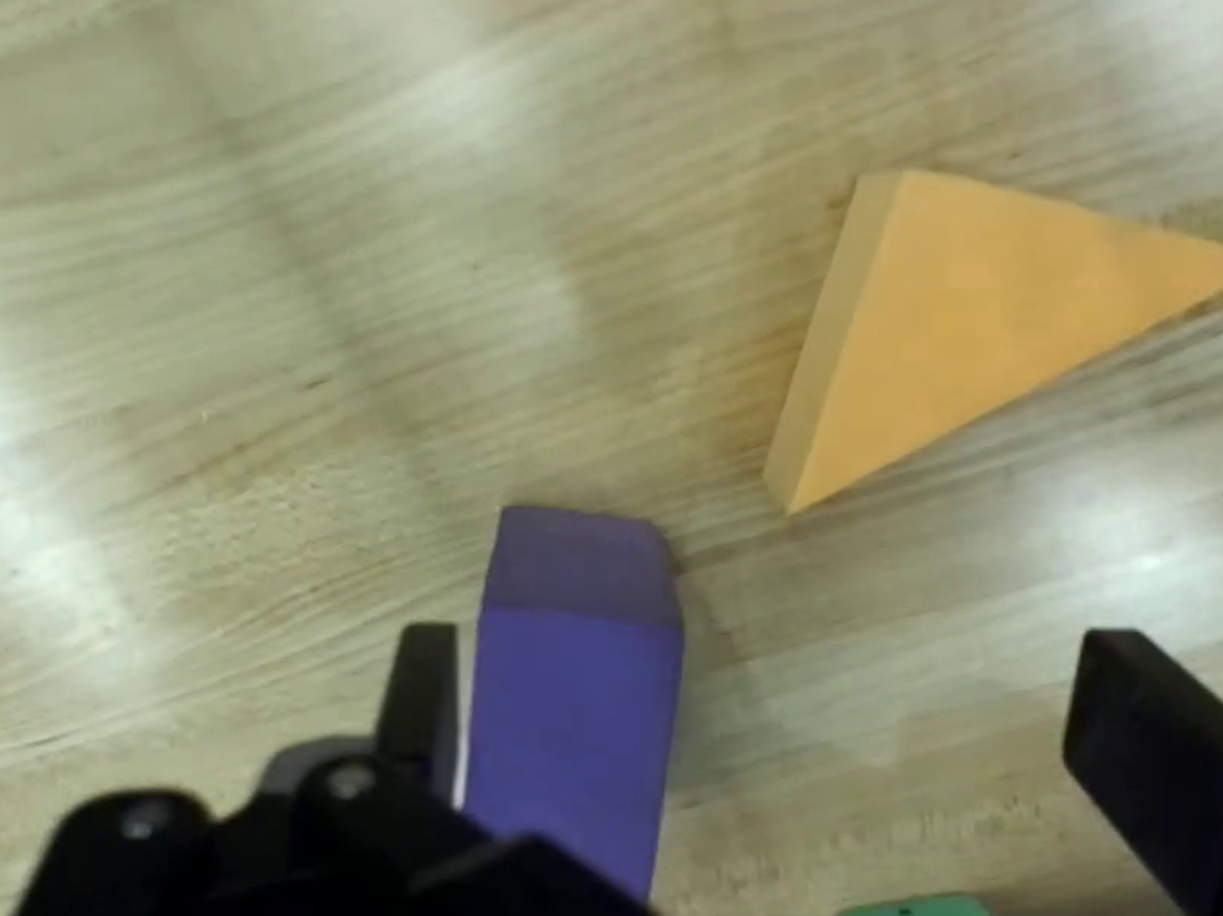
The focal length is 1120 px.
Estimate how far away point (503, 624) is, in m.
0.202
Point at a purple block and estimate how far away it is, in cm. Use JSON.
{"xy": [577, 685], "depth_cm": 20.4}
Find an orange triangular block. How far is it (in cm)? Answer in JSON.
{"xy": [992, 282], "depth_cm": 22.1}
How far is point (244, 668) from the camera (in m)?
0.291
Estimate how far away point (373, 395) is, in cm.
27.1
